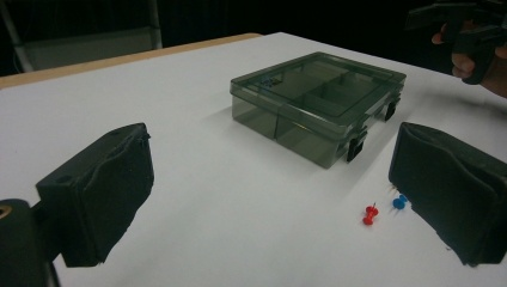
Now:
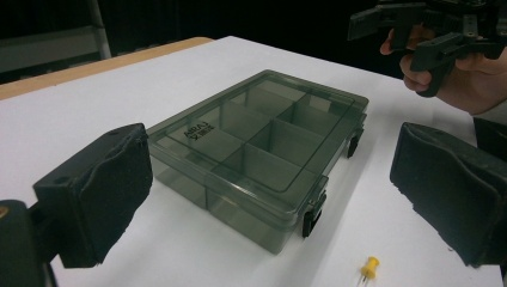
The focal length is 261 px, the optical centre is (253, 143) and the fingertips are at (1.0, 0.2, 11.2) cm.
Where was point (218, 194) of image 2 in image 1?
[288, 120]
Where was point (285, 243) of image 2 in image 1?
[334, 162]
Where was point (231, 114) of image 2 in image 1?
[292, 77]
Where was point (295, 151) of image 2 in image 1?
[343, 100]
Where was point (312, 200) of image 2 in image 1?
[357, 129]
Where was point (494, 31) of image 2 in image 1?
out of view
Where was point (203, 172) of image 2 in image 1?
[279, 105]
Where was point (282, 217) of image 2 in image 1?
[337, 131]
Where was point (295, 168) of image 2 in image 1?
[344, 107]
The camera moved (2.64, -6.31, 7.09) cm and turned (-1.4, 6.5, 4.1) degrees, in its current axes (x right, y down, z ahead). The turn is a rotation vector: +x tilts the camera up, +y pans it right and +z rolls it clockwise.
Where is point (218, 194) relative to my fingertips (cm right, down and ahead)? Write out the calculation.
In image 1: (288, 120)
Lens distortion: small
Corrected for the turn = (288, 120) rotated by (1.4, -6.5, -4.1) degrees = (256, 112)
Shift in y = 112 - 194 = -82 px
Pixels from centre = 112 - 143 = -31 px
Depth = (focal length * move down - pixels from centre * move ahead) / shift = (261 * (-6.31) - (-31) * 7.09) / (-82) = (-1646.91 - (-219.79)) / (-82) = -1427.12 / (-82) = 17.4 cm
Right of the camera = (x - centre x) * depth / focal length = (218 - 253) * 17.4 / 261 = -2.3 cm
Down from the camera = (y - centre y) * depth / focal length = (194 - 143) * 17.4 / 261 = 3.4 cm
Offset = (right, down, depth) - fingertips = (-2.3, 3.4, 17.4) - (1.0, 0.2, 11.2) = (-3.3, 3.2, 6.2) cm
Would the fingertips close on that exact spot? no
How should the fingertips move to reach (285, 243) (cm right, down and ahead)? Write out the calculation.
In image 1: (334, 162)
Lens distortion: small
Corrected for the turn = (334, 162) rotated by (1.4, -6.5, -4.1) degrees = (303, 151)
Shift in y = 151 - 243 = -92 px
Pixels from centre = 151 - 143 = 8 px
Depth = (focal length * move down - pixels from centre * move ahead) / shift = (261 * (-6.31) - 8 * 7.09) / (-92) = (-1646.91 - 56.72) / (-92) = -1703.63 / (-92) = 18.5 cm
Right of the camera = (x - centre x) * depth / focal length = (285 - 253) * 18.5 / 261 = 2.3 cm
Down from the camera = (y - centre y) * depth / focal length = (243 - 143) * 18.5 / 261 = 7.1 cm
Offset = (right, down, depth) - fingertips = (2.3, 7.1, 18.5) - (1.0, 0.2, 11.2) = (1.3, 6.9, 7.3) cm
Would the fingertips close on that exact spot? no
